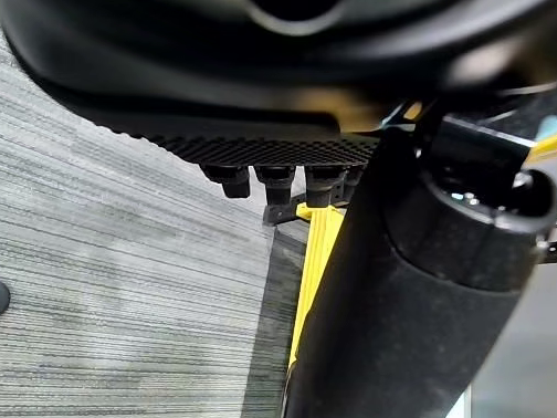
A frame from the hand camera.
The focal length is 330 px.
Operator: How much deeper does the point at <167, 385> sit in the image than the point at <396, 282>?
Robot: approx. 53.7 cm
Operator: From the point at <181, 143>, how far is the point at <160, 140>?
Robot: approx. 0.5 cm
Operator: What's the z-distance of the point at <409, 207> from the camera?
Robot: approx. 6.0 cm
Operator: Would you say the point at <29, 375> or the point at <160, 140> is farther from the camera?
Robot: the point at <29, 375>
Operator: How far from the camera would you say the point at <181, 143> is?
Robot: approx. 8.1 cm
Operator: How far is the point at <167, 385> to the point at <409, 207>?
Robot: approx. 66.3 cm
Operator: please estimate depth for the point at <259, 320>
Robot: approx. 73.4 cm
